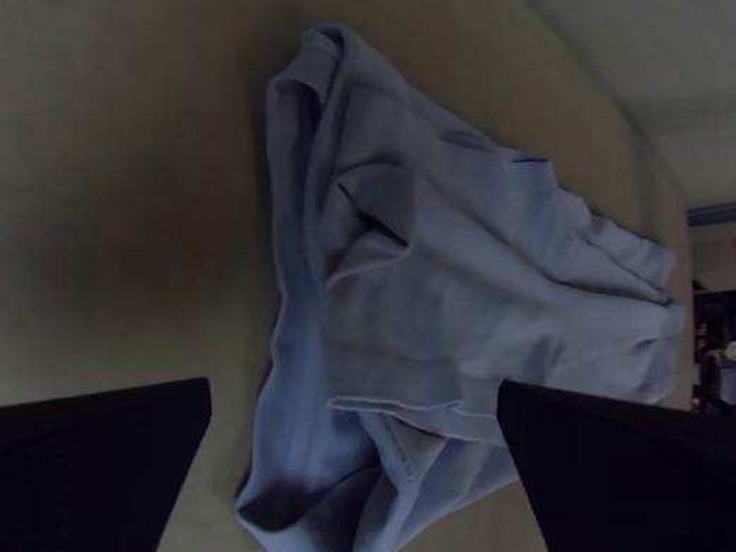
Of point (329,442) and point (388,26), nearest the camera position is point (329,442).
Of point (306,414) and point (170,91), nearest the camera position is point (170,91).
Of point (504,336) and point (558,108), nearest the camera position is point (504,336).
